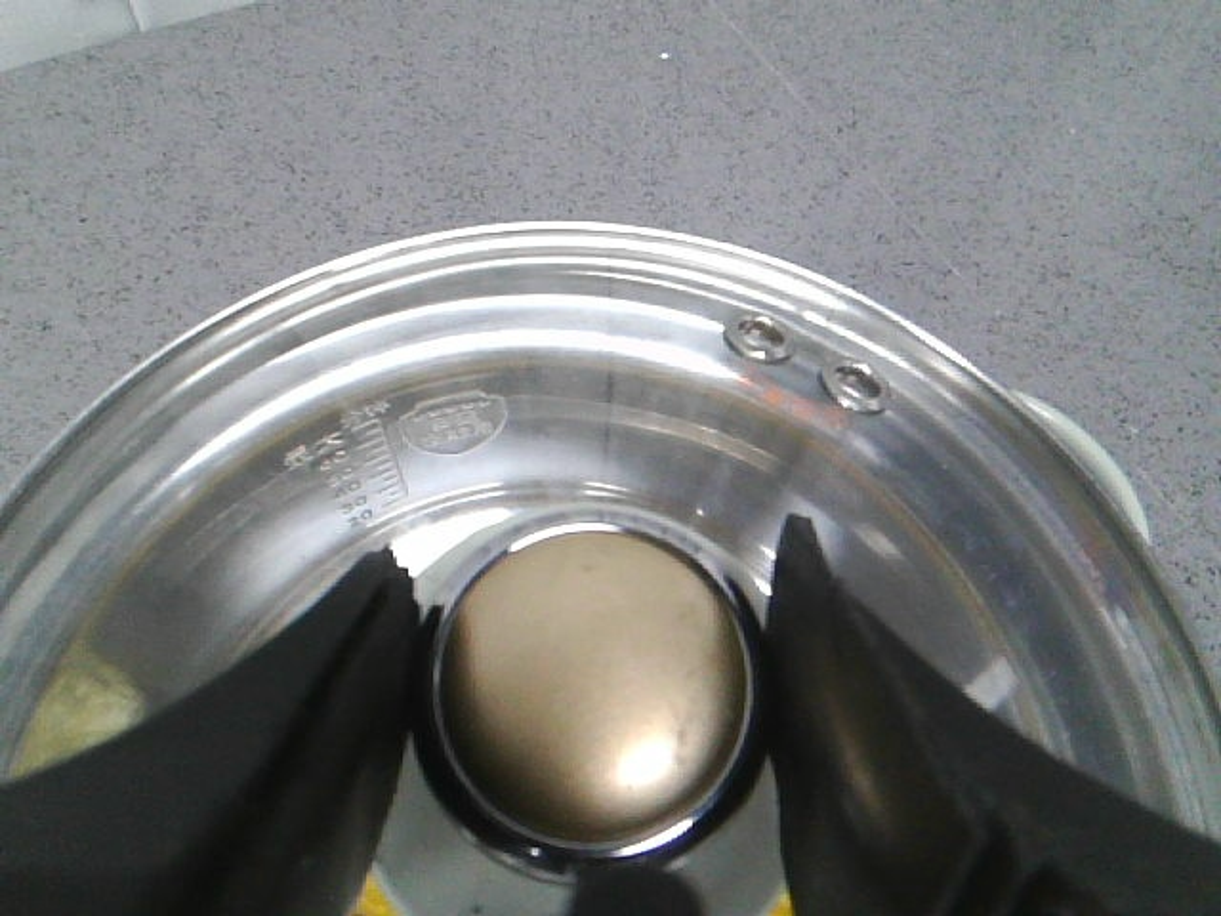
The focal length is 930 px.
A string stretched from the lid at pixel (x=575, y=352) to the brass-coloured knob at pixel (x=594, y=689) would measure 7.1 centimetres.
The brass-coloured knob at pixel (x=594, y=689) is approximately 3.5 centimetres in width.
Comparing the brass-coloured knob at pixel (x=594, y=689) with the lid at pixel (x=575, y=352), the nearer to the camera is the brass-coloured knob.
